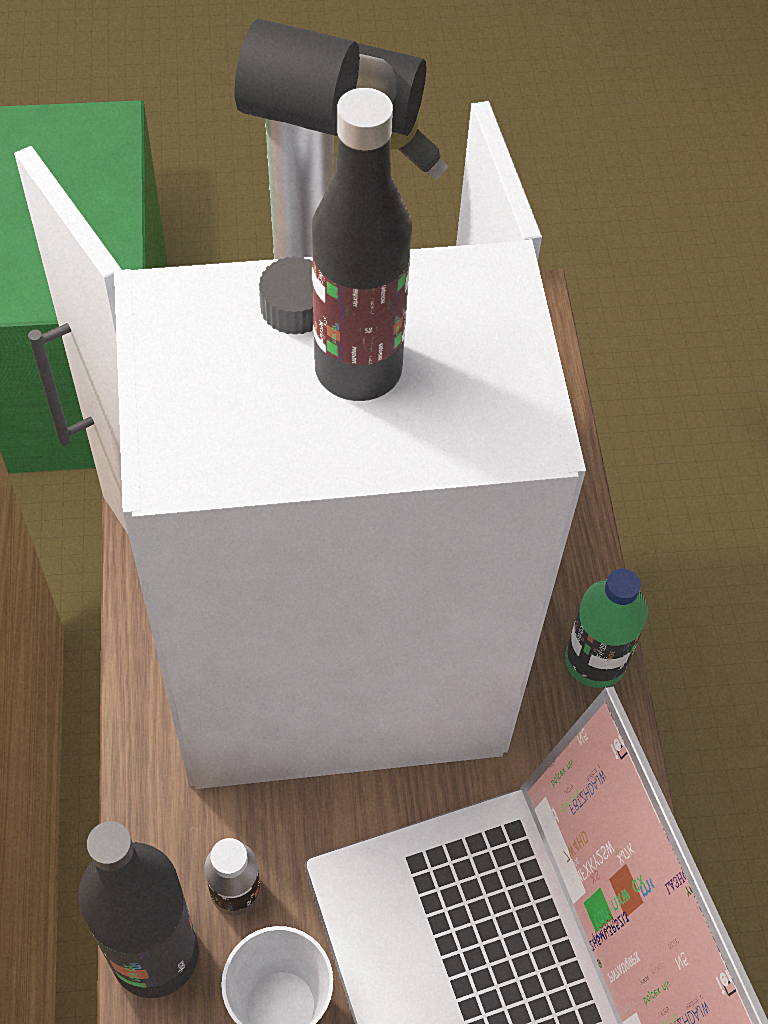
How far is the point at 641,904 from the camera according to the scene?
1.163 metres

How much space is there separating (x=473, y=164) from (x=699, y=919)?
0.612m

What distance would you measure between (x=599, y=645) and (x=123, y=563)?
484mm

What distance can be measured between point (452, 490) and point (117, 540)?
620 mm

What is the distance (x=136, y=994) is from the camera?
1.227 meters

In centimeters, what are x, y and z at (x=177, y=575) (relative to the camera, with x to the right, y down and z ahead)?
(-14.1, 4.3, 98.1)

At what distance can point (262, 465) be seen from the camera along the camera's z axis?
36.66 inches

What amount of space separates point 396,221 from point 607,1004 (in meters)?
0.731

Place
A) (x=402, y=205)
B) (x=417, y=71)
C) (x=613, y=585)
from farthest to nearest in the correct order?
(x=417, y=71), (x=613, y=585), (x=402, y=205)

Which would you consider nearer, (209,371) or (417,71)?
(209,371)

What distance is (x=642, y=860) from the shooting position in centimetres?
115.5

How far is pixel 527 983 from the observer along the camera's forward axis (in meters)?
1.233

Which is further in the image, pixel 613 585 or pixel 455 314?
pixel 613 585

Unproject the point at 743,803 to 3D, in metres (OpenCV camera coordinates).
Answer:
(0.558, 0.452, 2.227)

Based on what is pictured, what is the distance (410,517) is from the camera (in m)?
0.953

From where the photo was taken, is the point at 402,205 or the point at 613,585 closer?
the point at 402,205

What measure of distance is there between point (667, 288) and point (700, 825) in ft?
3.504

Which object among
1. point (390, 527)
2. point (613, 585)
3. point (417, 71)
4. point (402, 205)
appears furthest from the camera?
point (417, 71)

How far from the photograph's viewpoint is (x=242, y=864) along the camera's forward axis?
1.192 meters

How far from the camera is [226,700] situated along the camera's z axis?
1.167m

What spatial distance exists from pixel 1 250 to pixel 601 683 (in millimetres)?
1298

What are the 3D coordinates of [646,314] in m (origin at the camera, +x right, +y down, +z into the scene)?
(0.498, -0.375, 2.726)

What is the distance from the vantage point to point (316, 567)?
0.995m
